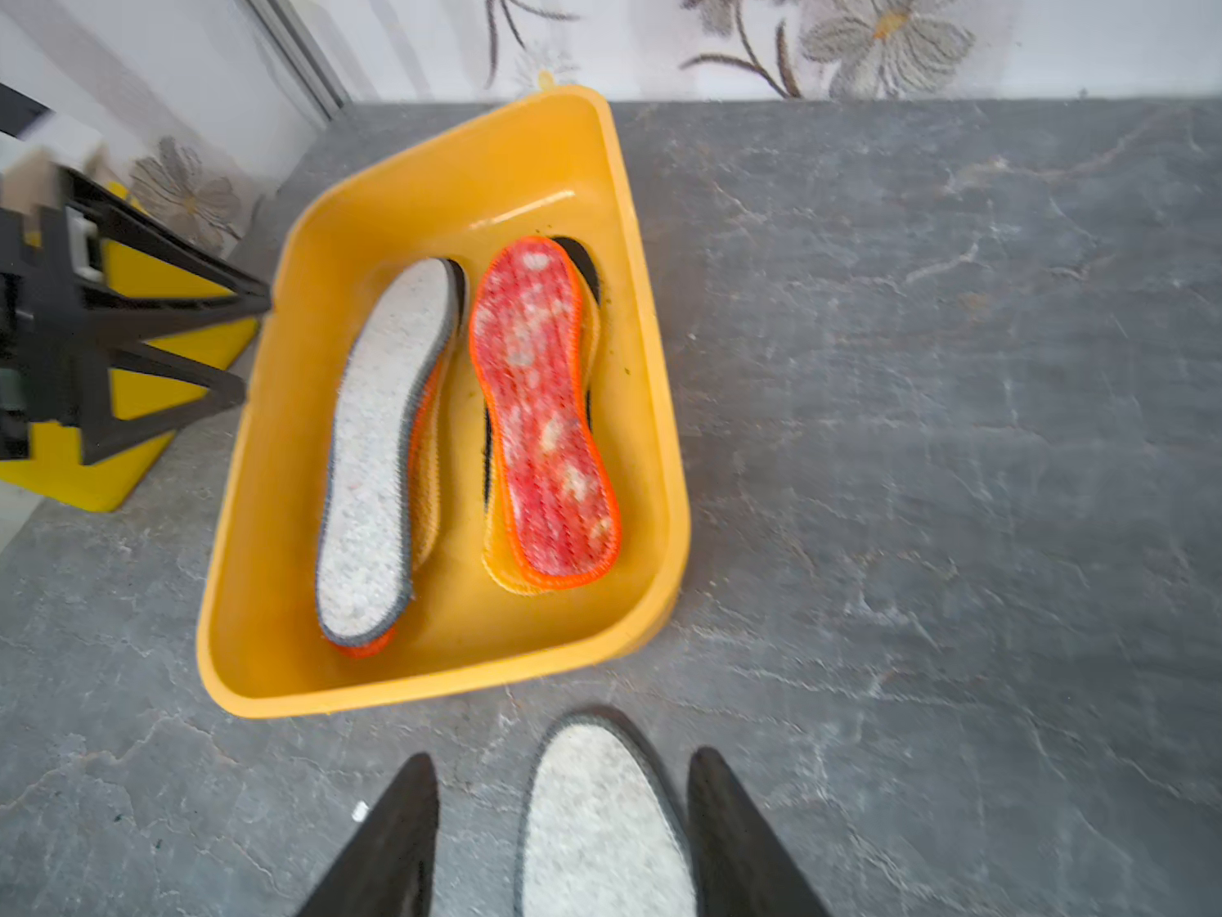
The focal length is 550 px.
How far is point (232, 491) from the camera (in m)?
0.31
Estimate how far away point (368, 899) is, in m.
0.07
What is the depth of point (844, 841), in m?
0.21
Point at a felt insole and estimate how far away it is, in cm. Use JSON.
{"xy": [363, 547], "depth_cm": 30.2}
